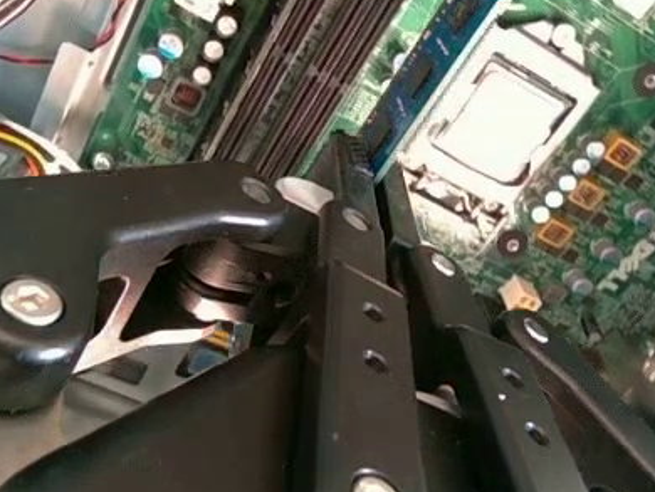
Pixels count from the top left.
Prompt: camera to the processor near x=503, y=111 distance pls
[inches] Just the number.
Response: 8.7

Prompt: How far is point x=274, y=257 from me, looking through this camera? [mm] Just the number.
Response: 116

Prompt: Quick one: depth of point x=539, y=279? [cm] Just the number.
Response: 26.6

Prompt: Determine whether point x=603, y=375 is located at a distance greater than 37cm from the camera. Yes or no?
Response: No.

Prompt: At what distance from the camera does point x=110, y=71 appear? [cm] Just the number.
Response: 22.2

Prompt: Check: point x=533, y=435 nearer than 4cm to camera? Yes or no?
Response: No.

